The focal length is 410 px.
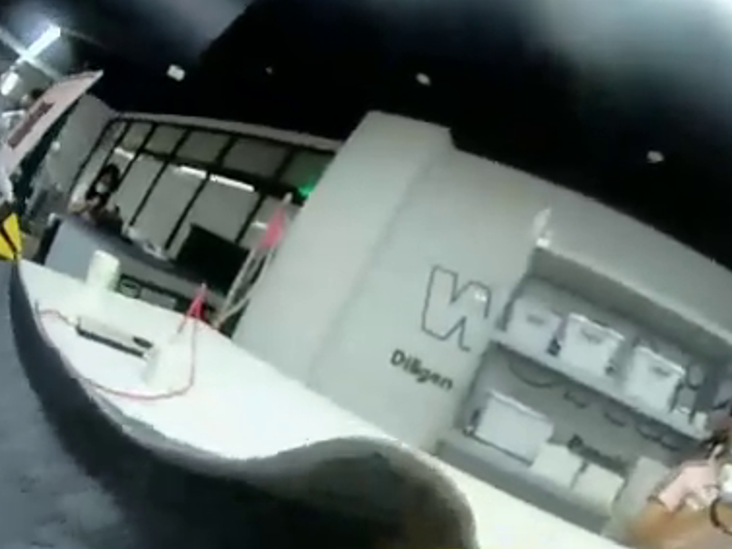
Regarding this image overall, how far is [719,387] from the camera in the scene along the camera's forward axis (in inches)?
73.75

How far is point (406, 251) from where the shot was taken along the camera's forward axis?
2.90 metres

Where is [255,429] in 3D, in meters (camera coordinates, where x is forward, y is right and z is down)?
(0.537, -0.163, 0.208)

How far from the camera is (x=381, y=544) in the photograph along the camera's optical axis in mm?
110

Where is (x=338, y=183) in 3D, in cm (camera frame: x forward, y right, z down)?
(303.6, -21.9, -68.5)

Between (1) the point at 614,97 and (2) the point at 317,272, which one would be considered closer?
(1) the point at 614,97

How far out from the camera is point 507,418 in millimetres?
1990

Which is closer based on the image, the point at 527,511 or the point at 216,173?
the point at 527,511

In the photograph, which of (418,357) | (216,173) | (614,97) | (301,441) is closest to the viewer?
(301,441)

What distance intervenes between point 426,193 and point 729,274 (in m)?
2.35

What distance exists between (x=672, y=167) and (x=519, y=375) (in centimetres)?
165.6

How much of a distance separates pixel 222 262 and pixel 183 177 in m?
1.99

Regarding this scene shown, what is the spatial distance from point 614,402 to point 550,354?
742 mm

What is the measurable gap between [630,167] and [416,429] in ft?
7.25

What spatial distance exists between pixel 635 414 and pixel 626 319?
0.62 metres

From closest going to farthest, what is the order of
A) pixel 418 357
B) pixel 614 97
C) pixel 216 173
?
pixel 614 97 → pixel 418 357 → pixel 216 173

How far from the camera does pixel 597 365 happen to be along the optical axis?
1.71 metres

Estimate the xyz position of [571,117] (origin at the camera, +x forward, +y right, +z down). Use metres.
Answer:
(2.173, 1.171, -1.029)

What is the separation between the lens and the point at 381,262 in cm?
292.5

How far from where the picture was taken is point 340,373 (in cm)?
276.5

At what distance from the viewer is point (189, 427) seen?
1.406 feet

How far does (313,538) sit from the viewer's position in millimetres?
114
